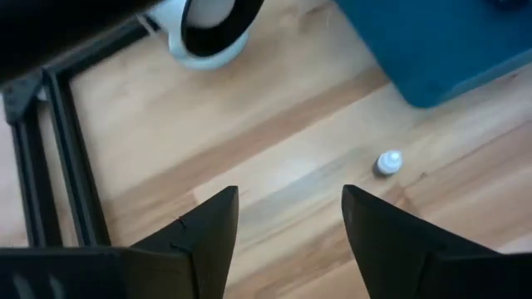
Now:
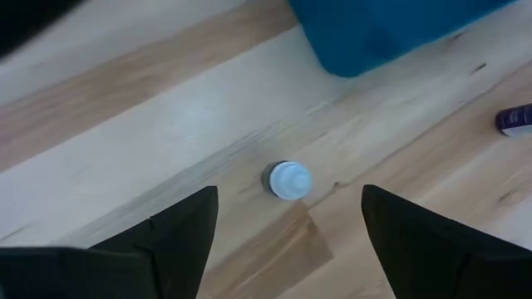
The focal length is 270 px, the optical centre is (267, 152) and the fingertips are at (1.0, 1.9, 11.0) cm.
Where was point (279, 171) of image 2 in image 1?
[382, 156]
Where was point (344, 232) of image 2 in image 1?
[431, 204]
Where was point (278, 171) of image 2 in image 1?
[382, 156]
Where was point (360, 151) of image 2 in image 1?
[439, 153]
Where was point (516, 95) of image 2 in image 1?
out of view
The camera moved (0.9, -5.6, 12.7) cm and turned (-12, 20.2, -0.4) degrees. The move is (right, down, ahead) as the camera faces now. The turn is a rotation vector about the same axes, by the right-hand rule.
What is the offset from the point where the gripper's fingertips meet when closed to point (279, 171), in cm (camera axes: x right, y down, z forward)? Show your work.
Match in image 1: (382, 156)
Lens distortion: small
With the camera's turn undone = (382, 156) rotated by (12, -20.2, 0.4) degrees = (281, 101)
Parallax in y = 101 - 171 = -70 px
Pixels from centre = 101 - 152 = -51 px
Depth = (focal length · move down - pixels from centre · move ahead) / parallax = (270 · (-5.6) - (-51) · 12.7) / (-70) = (-1512 - (-647.7)) / (-70) = -864.3 / (-70) = 12.3 cm
Right of the camera = (x - centre x) · depth / focal length = (279 - 267) · 12.3 / 270 = 0.5 cm
Down from the camera = (y - centre y) · depth / focal length = (171 - 152) · 12.3 / 270 = 0.9 cm
From the fingertips = (right, down, depth) - fingertips = (0.5, 0.9, 12.3) - (1.0, 1.9, 11.0) = (-0.5, -1.0, 1.3) cm
Would the fingertips close on that exact spot? no
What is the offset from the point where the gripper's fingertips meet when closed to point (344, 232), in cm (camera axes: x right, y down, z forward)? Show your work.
Match in image 1: (431, 204)
Lens distortion: small
With the camera's turn undone = (431, 204) rotated by (12, -20.2, 0.4) degrees = (318, 144)
Parallax in y = 144 - 232 = -88 px
Pixels from centre = 144 - 152 = -8 px
Depth = (focal length · move down - pixels from centre · move ahead) / parallax = (270 · (-5.6) - (-8) · 12.7) / (-88) = (-1512 - (-101.6)) / (-88) = -1410.4 / (-88) = 16.0 cm
Right of the camera = (x - centre x) · depth / focal length = (344 - 267) · 16.0 / 270 = 4.6 cm
Down from the camera = (y - centre y) · depth / focal length = (232 - 152) · 16.0 / 270 = 4.7 cm
From the fingertips = (right, down, depth) - fingertips = (4.6, 4.7, 16.0) - (1.0, 1.9, 11.0) = (3.6, 2.8, 5.0) cm
Would the fingertips close on that exact spot? no
